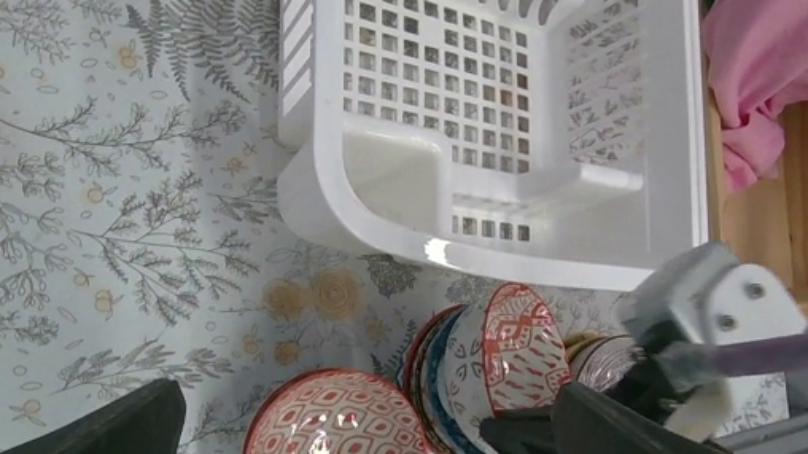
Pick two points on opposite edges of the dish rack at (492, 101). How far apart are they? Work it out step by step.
Actual span ~ 31.3 cm
Opposite edges: (280, 105), (702, 105)
Span in the image = 702 - 280 = 422 px
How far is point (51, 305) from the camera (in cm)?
37.6
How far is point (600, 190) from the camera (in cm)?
48.1
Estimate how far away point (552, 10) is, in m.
0.55
